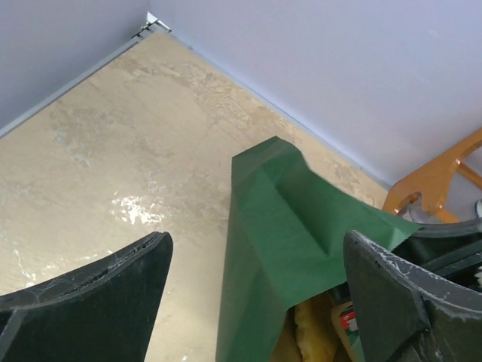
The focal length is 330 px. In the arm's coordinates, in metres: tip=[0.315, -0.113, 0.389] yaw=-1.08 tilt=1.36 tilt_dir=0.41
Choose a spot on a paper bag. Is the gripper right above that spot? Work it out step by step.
Paper bag: pixel (293, 216)
Going straight down, the gripper lands at: (170, 321)
Offset right in the image ≈ 0.047 m
Offset up in the image ≈ 0.042 m
Image right, in the arm's axes = (cos(yaw), sin(yaw)) = (cos(-1.08), sin(-1.08)) = (0.471, -0.882)
Image up, in the arm's axes = (-sin(yaw), cos(yaw)) = (0.882, 0.471)
Move = offset right · image right + offset up · image up = 0.047 · (0.471, -0.882) + 0.042 · (0.882, 0.471) = (0.059, -0.022) m
New position = tip + move = (0.315, -0.113) + (0.059, -0.022) = (0.374, -0.135) m
Distance to move = √(0.059² + (-0.022)²) = 0.063 m
Lined up (within 0.02 m)? 0.063 ≥ 0.02, so no
